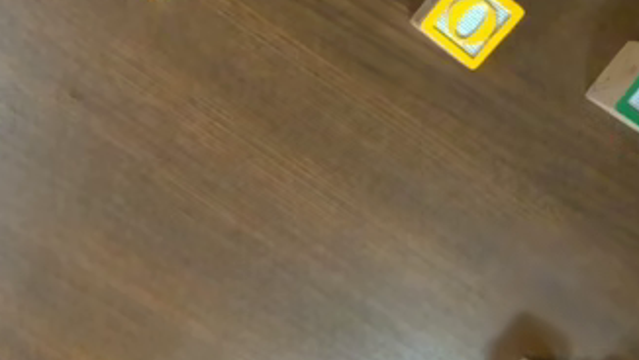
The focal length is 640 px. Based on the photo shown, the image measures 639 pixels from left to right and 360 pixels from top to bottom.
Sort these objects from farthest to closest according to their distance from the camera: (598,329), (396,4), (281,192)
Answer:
1. (598,329)
2. (281,192)
3. (396,4)

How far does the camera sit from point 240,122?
0.313m

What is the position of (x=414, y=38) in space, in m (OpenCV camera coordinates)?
(0.042, -0.065, 0.301)

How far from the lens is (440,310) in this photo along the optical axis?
34.2 cm

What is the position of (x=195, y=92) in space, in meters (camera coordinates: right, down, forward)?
(-0.061, -0.043, 0.308)

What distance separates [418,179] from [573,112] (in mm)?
75

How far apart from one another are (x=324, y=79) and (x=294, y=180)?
5.3 centimetres

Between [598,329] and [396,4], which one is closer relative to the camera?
[396,4]

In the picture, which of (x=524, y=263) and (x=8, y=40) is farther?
(x=524, y=263)

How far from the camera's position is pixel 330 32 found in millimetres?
300

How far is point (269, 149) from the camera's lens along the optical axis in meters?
0.317

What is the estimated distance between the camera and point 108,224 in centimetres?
32.9

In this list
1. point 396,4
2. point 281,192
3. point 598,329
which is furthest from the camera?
point 598,329

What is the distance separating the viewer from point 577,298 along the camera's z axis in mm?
340

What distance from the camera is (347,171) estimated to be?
1.049ft

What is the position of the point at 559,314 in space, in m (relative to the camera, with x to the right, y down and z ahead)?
(0.121, 0.069, 0.342)

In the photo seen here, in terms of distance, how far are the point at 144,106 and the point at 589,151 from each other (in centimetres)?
21.3

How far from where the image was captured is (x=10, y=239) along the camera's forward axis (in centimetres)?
33.2

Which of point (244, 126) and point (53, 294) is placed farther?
point (53, 294)

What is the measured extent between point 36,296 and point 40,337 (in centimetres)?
2.7

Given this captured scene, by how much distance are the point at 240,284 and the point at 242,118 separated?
3.57 inches

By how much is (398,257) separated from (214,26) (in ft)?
0.484

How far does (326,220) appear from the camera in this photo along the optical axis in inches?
12.90
